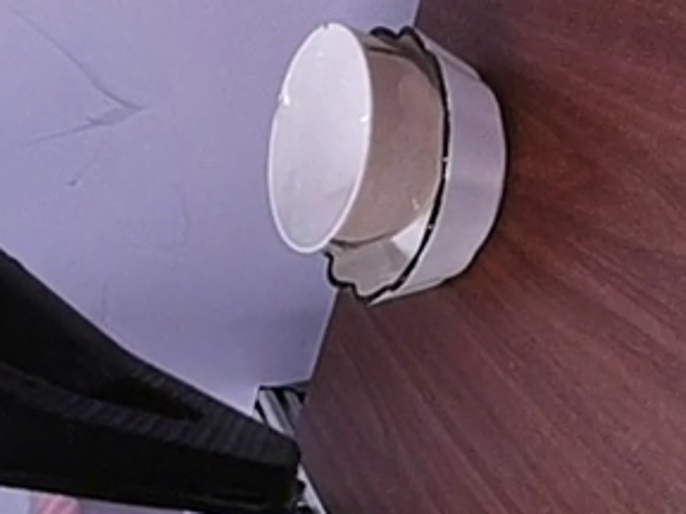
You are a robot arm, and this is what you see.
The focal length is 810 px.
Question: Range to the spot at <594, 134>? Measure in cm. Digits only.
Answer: 33.0

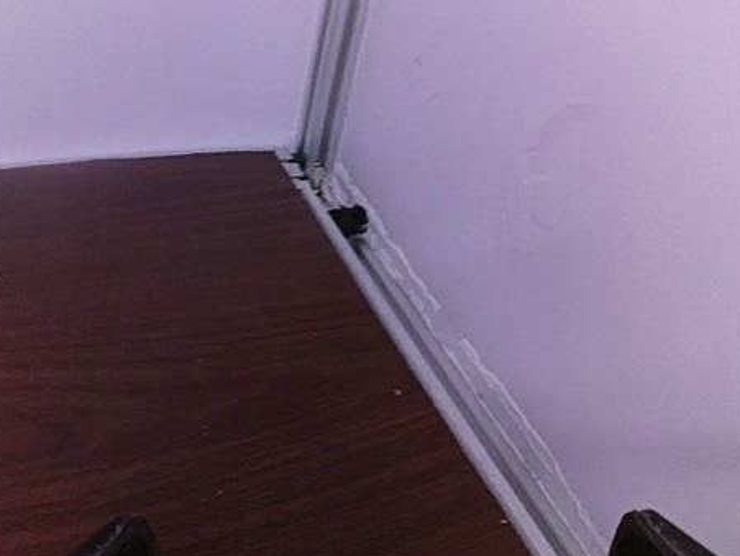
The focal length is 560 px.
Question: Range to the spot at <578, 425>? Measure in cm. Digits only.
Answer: 27.4

